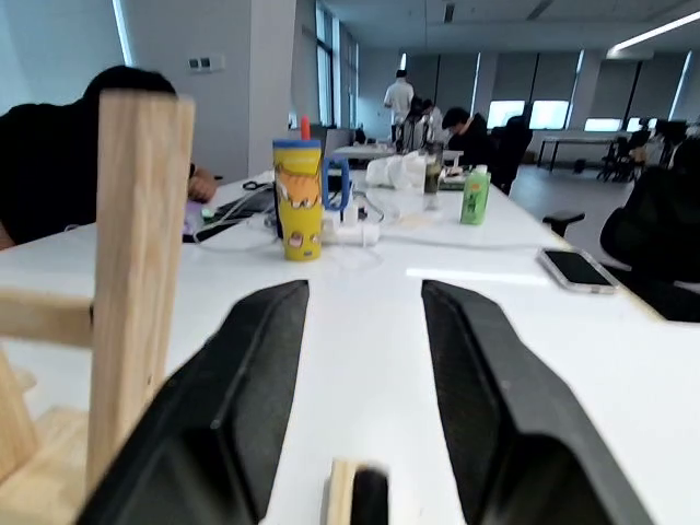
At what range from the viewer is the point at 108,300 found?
0.504ft

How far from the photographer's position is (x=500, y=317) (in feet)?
0.230

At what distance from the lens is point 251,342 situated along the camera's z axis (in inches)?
2.44

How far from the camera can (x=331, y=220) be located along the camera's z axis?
27.61 inches

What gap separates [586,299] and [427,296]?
50.2cm

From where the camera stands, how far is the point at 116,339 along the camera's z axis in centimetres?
15.9

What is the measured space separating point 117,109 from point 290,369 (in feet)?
0.410

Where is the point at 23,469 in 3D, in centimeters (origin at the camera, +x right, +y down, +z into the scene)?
(-21.2, 12.2, 20.8)

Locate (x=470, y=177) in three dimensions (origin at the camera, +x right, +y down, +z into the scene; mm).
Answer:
(285, -249, 815)

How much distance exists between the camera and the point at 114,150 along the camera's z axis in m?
0.132

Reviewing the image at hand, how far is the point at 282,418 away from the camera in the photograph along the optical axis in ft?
0.232

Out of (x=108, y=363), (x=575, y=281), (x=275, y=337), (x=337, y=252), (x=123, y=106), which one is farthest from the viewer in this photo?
(x=337, y=252)

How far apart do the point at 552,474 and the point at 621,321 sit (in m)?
0.488

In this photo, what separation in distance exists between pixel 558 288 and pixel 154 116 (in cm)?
56.1

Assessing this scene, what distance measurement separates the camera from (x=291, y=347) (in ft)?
0.259

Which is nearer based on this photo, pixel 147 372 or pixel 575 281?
pixel 147 372

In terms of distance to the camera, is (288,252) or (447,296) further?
(288,252)

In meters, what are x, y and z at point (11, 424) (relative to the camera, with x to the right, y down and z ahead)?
(-0.218, 0.092, 0.206)

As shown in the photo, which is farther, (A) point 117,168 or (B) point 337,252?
(B) point 337,252

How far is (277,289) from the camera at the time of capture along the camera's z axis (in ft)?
0.268

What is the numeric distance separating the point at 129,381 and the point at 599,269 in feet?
2.132

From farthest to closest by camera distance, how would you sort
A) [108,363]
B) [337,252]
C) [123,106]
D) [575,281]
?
[337,252]
[575,281]
[108,363]
[123,106]
